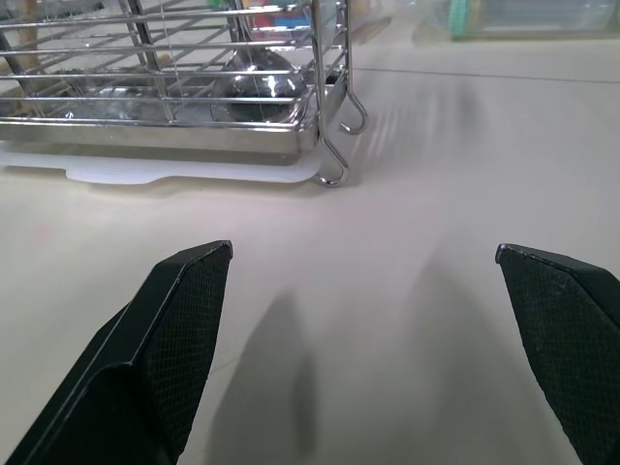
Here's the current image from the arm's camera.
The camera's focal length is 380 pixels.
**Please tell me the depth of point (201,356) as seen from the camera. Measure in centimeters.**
8.0 centimeters

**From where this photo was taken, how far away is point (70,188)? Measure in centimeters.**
18.6 centimeters

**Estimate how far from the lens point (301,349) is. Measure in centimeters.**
10.6 centimeters

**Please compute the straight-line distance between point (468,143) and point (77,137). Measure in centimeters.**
19.2 centimeters

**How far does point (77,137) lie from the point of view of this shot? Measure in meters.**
0.187 meters

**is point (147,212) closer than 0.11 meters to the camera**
no

